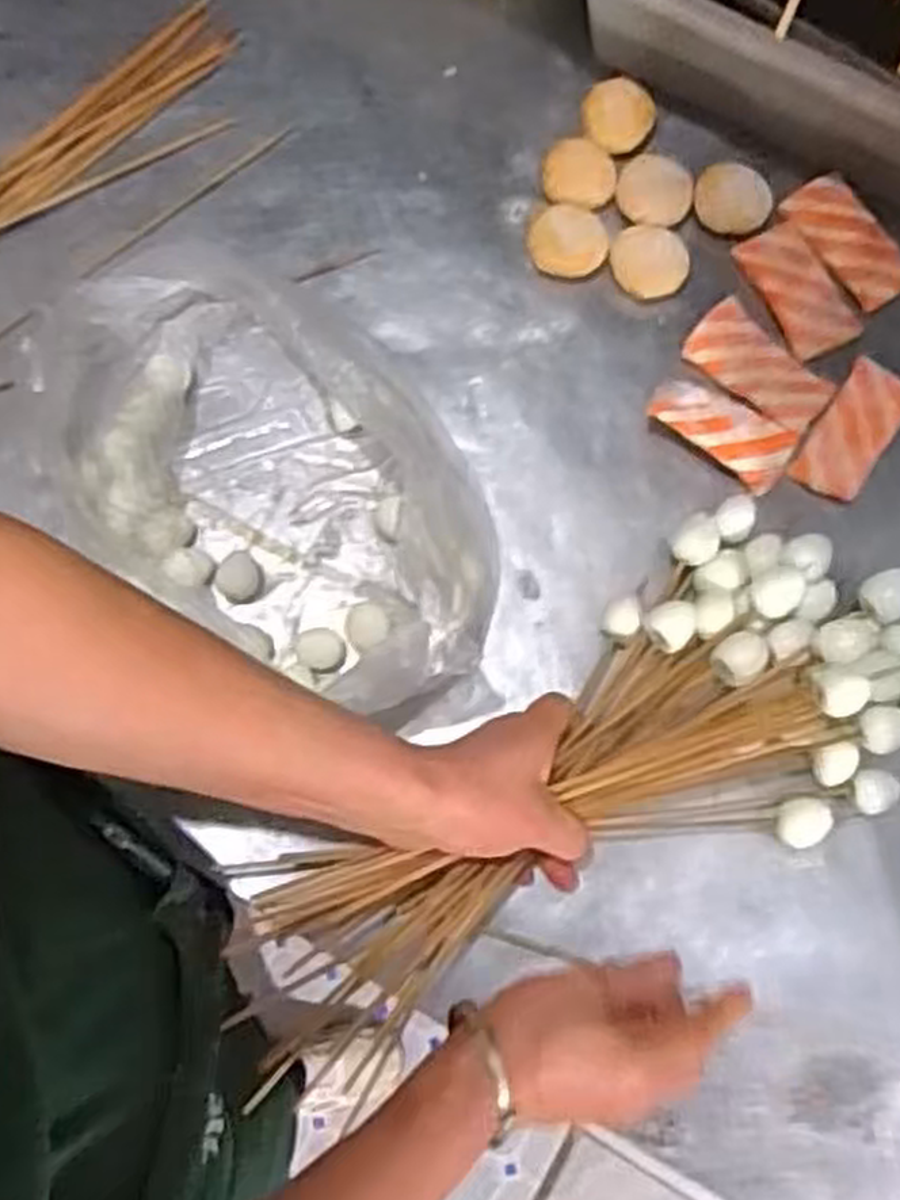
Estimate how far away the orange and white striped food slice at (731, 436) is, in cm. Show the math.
Opposite edges: (660, 386), (784, 473)
Real span ≈ 8.5 cm
Apparent span = √((784 − 660)² + (473 − 386)²) = 151 px
Focal length ≈ 1070 px
Distance = focal length × real span ÷ apparent span = 1070 × 8.5 ÷ 151 = 60.2 cm
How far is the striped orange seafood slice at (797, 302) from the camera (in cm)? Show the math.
Opposite edges: (761, 232), (837, 351)
Real span ≈ 8.2 cm
Apparent span = √((837 − 761)² + (351 − 232)²) = 141 px
Distance = focal length × real span ÷ apparent span = 1070 × 8.2 ÷ 141 = 62.2 cm
